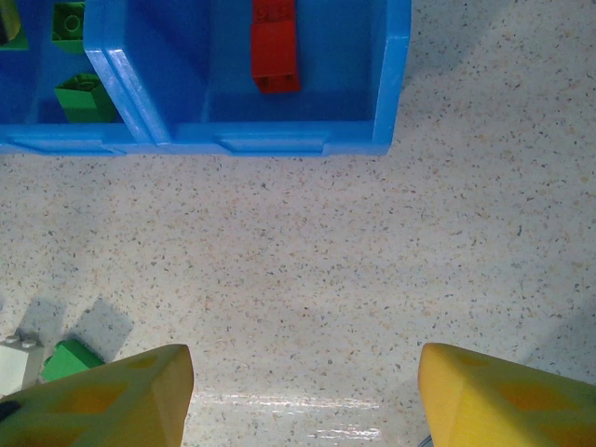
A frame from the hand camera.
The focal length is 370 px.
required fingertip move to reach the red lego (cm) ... left: 2.0; up: 7.0; forward: 21.2
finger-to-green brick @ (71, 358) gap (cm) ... 27.4
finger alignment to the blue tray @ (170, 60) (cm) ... left: 8.2; up: 6.6
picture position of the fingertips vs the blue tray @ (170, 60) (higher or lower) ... lower
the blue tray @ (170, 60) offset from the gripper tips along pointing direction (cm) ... 18.0
